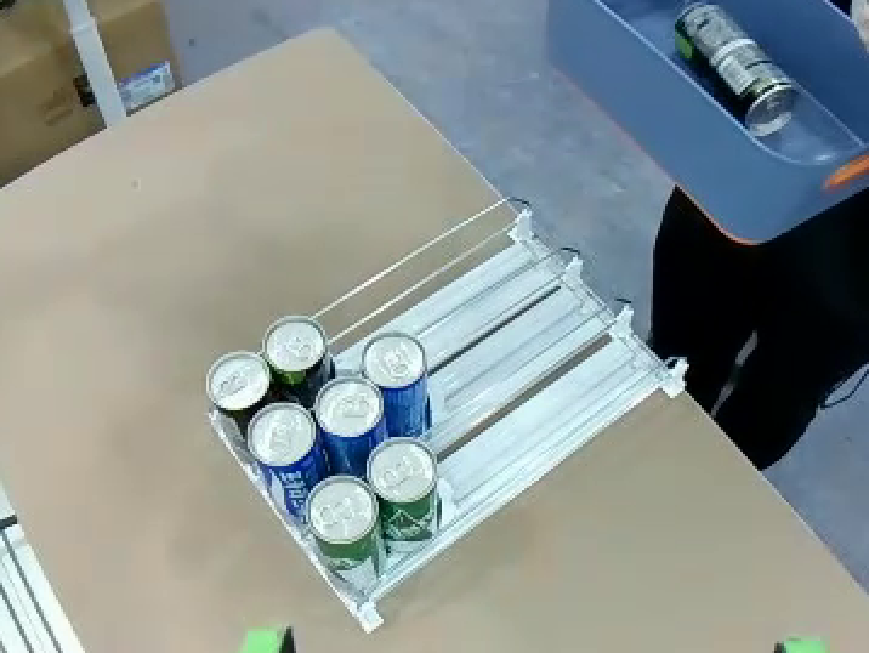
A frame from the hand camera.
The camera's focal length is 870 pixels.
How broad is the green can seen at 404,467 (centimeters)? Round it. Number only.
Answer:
4
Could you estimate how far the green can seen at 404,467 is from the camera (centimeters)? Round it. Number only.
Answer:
63
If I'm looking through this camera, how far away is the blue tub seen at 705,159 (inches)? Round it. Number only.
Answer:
24
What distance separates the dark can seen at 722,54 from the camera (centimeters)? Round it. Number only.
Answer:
63
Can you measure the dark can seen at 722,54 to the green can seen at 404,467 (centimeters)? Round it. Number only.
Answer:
40
